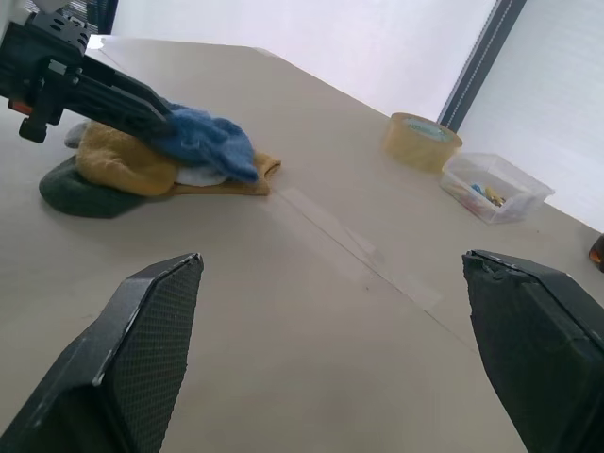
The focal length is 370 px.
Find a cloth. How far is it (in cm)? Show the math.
Location: (66, 191)
Opposite edges: (48, 173), (118, 214)
Apparent span = sqrt((118 - 48)^2 + (214 - 173)^2) = 81 px
Physical span ≈ 5.7 cm
Distance from the camera = focal length * physical span / apparent span = 370 * 5.7 / 81 = 26.0 cm
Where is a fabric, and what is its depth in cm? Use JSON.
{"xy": [204, 141], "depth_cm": 31.3}
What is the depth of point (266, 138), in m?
0.479
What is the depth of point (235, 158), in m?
0.338
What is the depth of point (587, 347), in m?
0.058
